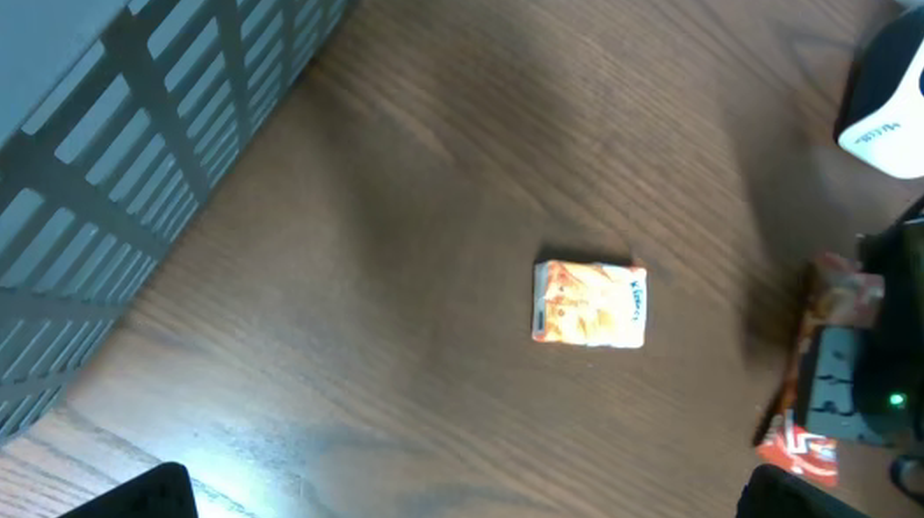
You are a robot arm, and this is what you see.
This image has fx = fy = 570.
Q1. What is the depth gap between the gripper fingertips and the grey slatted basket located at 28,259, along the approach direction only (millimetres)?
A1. 89 mm

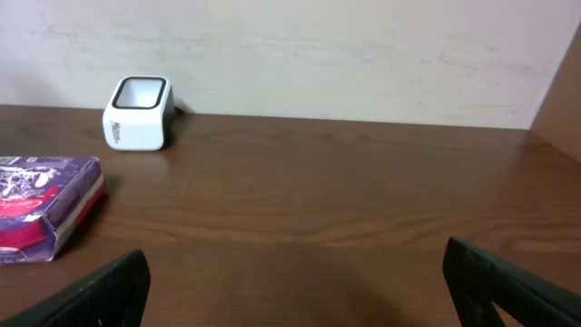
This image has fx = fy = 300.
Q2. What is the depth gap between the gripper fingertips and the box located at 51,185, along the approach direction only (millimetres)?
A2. 181 mm

